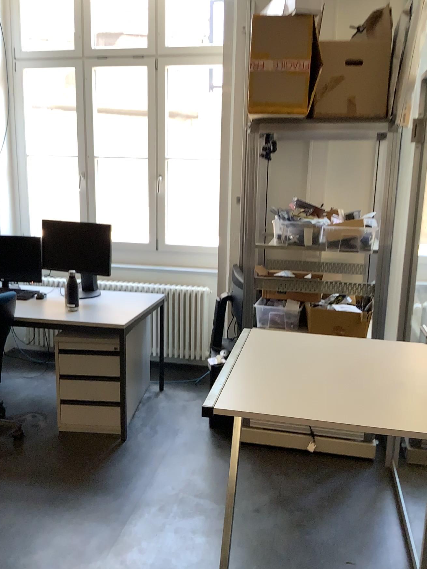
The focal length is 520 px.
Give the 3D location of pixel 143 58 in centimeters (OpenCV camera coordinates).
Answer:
(-56, -180, 411)

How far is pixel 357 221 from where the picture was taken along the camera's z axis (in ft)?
9.36

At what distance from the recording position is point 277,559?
2221 millimetres

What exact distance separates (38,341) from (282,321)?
2.84 m

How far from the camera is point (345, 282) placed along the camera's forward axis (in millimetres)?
3287

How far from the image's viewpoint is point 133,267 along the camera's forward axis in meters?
4.48

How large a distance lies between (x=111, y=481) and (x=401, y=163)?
223 cm

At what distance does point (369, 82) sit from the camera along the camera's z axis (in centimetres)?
260

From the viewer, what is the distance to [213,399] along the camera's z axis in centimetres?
118

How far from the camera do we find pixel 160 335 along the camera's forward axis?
168 inches

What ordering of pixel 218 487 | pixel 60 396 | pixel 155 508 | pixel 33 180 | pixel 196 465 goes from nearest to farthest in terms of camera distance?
pixel 155 508
pixel 218 487
pixel 196 465
pixel 60 396
pixel 33 180

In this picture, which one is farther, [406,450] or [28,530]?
[406,450]

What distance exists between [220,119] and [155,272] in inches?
57.1

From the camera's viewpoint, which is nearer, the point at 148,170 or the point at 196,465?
the point at 196,465

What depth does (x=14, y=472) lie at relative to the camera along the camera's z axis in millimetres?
2785

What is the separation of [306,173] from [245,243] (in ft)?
3.06

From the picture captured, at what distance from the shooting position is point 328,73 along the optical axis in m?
2.61

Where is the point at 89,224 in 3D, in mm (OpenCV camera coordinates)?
(-880, -429, 3676)

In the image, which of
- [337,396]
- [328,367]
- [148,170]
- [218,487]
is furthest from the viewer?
[148,170]

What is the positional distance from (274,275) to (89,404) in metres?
1.40

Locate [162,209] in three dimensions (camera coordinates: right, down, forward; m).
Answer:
(-0.44, -0.65, 4.46)

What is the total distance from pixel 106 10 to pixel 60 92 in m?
0.77
